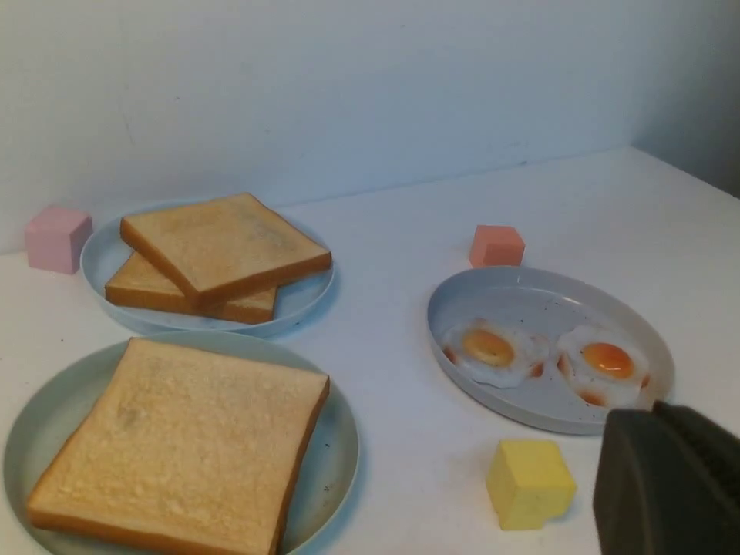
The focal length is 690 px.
Along the camera's viewing axis, the point at (x=34, y=210) is 21 inches out.
By my estimate, the point at (x=314, y=154) is 26 inches from the camera.
Looking at the point at (x=286, y=156) and the point at (x=579, y=84), what sits nearer the lens is the point at (x=286, y=156).
In this image, the depth of the point at (x=502, y=144) is roughly 31 inches.
A string stretched from the point at (x=314, y=154) to the point at (x=502, y=144) would measure 10 inches.
